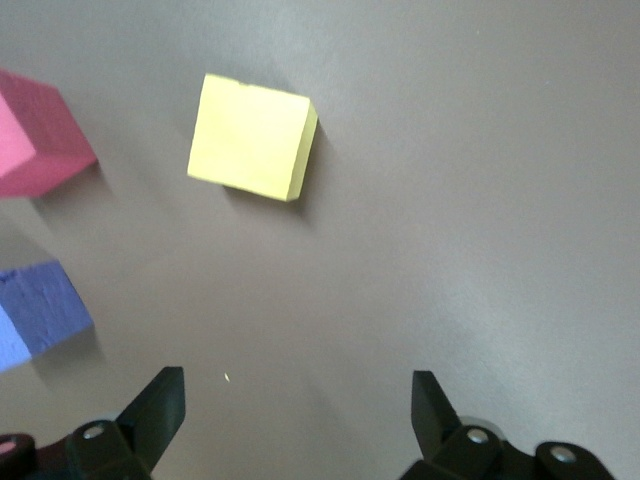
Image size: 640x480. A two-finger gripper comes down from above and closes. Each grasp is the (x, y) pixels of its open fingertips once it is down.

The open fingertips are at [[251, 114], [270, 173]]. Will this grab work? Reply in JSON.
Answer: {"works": false, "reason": "too_narrow"}

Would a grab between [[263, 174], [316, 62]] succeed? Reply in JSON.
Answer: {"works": false, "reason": "finger_hits_object"}

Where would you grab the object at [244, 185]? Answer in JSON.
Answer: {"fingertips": [[238, 76], [282, 209]]}

